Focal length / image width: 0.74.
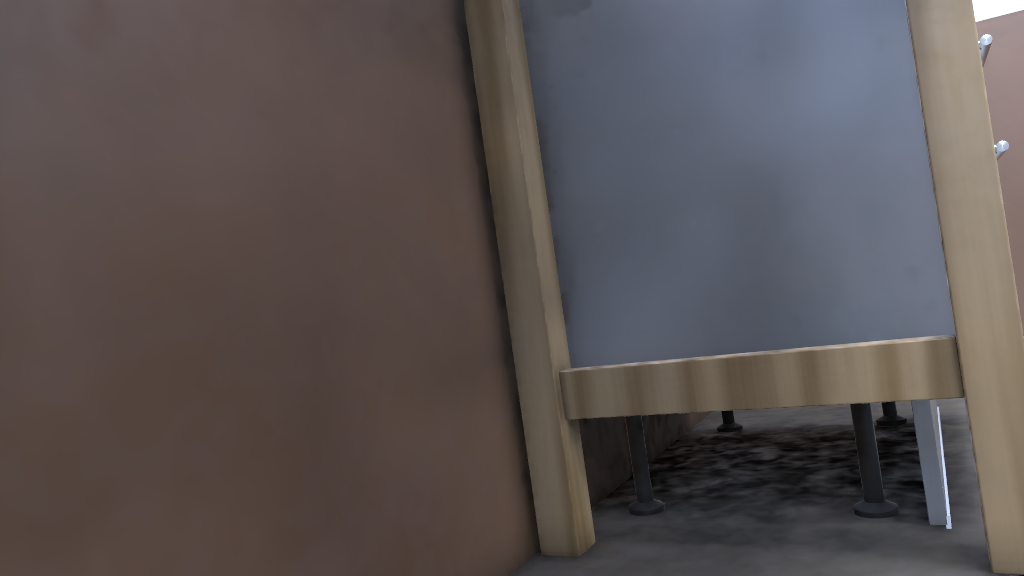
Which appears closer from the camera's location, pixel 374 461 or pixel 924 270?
pixel 374 461

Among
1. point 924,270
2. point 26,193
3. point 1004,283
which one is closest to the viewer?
point 26,193

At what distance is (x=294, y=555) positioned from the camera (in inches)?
20.58

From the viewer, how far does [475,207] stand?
0.799 metres

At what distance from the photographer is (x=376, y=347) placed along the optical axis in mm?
628

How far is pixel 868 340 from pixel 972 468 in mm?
294

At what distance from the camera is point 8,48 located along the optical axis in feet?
1.308

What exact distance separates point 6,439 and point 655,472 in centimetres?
86.4

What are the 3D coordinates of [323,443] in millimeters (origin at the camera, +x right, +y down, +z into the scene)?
(-138, 114, 561)

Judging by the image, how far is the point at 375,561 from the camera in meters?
0.593

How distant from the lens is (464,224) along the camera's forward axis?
0.776m

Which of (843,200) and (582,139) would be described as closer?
(843,200)

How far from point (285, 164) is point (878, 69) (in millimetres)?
554

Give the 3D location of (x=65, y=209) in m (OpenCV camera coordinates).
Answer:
(-0.242, -0.043, 0.414)

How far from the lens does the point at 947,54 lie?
1.985 feet

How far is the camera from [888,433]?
112.2 cm

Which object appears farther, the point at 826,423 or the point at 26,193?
the point at 826,423

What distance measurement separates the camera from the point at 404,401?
0.651 meters

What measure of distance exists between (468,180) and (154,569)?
1.571 ft

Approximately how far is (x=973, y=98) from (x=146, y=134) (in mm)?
601

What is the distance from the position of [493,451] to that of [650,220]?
0.992 ft

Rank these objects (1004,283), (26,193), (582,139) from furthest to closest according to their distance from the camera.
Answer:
(582,139), (1004,283), (26,193)

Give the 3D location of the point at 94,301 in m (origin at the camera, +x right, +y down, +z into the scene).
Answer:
(-0.231, 0.007, 0.422)
